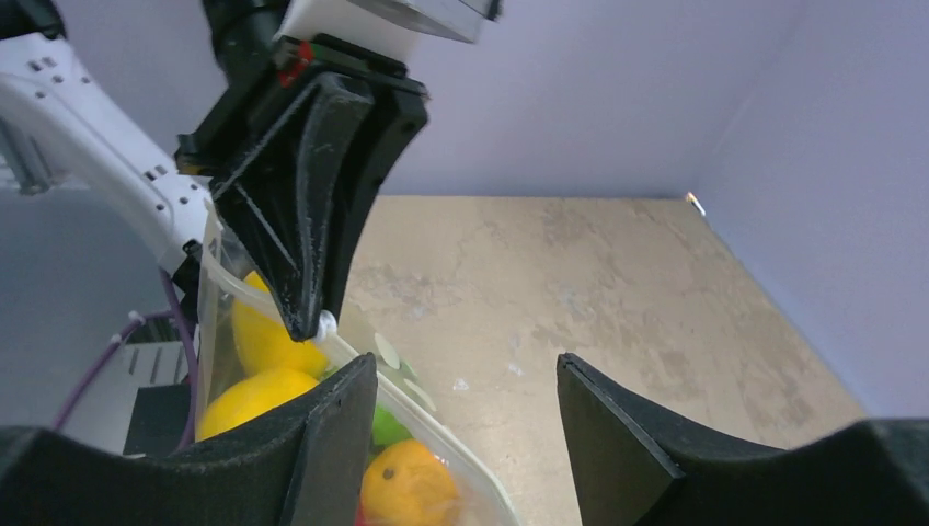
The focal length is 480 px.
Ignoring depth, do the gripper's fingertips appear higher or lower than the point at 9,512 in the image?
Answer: Higher
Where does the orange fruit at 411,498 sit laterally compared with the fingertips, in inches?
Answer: Left by 1.3in
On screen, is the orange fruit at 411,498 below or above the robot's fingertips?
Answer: Below
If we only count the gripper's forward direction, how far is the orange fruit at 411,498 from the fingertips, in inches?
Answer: 0.2in
